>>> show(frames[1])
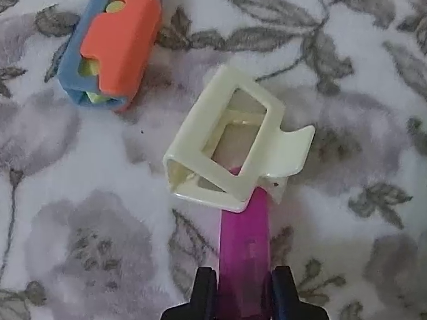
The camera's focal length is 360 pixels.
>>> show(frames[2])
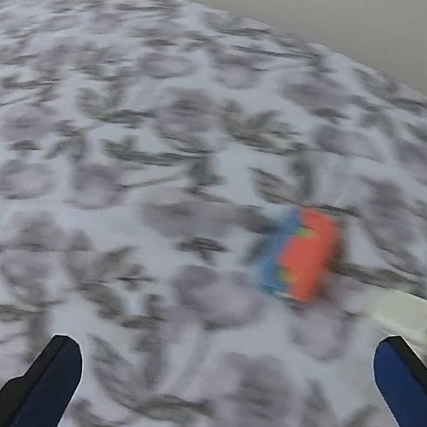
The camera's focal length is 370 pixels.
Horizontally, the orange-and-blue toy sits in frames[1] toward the left.
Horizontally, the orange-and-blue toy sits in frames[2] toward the right.
